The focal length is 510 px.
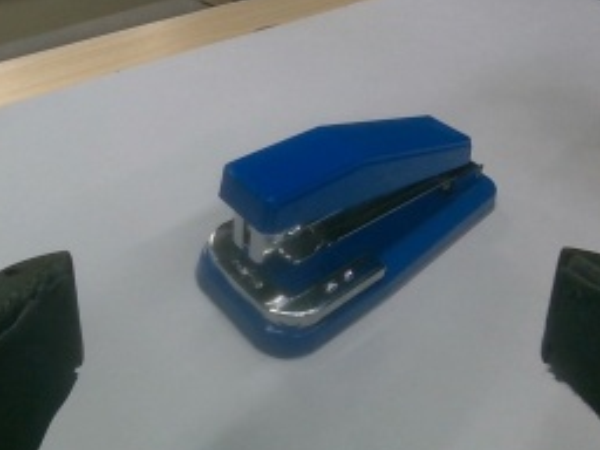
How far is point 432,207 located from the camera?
0.698ft

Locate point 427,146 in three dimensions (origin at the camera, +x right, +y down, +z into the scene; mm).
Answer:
(46, -29, 192)

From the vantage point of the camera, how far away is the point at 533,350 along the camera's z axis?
0.181 m

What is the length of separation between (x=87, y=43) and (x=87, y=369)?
304 millimetres

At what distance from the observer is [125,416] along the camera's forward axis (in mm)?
148

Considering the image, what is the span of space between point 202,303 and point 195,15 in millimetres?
329

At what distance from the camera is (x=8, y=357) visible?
0.066 metres

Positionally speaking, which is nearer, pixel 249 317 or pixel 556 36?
pixel 249 317

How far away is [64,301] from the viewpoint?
0.267 feet

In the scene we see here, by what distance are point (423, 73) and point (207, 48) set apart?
0.461 feet

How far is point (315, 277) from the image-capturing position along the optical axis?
0.173 metres

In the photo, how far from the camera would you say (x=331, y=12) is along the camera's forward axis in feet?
1.302

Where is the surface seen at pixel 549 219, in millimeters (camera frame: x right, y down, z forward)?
(111, -2, 236)

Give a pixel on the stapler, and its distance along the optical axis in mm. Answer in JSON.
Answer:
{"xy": [348, 226], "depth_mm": 182}

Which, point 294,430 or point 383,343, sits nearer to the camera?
point 294,430

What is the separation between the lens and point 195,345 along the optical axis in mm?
169

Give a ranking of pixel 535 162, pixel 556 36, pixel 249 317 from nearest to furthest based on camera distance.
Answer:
pixel 249 317 → pixel 535 162 → pixel 556 36

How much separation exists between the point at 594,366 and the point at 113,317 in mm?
144
